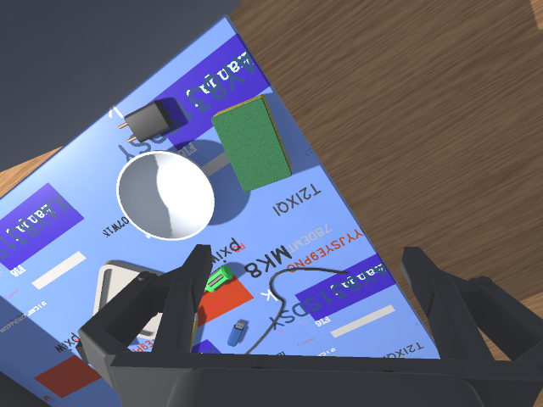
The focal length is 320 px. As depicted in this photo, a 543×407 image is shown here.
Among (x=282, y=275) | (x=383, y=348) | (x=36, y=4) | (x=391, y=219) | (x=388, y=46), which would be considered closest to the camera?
(x=36, y=4)

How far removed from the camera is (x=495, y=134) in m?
1.086

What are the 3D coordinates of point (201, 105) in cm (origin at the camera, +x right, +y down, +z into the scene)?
(-8.6, -12.0, 39.5)

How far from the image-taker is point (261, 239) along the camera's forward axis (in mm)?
473

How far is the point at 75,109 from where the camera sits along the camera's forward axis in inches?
30.33

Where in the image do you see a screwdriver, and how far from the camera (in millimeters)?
(219,278), 472 millimeters

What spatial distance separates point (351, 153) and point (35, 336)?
0.981 meters

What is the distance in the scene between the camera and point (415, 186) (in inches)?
46.09

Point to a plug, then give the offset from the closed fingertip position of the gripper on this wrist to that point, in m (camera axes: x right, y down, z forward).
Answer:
(148, 121), offset (-0.164, -0.124, 0.233)

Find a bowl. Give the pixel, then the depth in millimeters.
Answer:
[165, 195], 442 millimeters

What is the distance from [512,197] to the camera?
1.180m

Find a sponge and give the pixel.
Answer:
(253,143)

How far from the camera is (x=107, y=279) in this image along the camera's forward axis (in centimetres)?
50.6

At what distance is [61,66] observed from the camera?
495 millimetres

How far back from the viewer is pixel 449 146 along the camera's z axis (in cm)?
110.7

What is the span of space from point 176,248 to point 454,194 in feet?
3.530

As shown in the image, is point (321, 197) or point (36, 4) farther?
point (321, 197)

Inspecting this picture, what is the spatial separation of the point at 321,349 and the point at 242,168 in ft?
1.208

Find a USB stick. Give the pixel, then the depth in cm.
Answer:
(236, 334), 54.0 cm

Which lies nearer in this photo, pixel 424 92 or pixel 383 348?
pixel 383 348

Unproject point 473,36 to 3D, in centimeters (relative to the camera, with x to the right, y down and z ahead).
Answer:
(60.6, -50.2, 96.6)

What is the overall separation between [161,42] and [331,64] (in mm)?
516
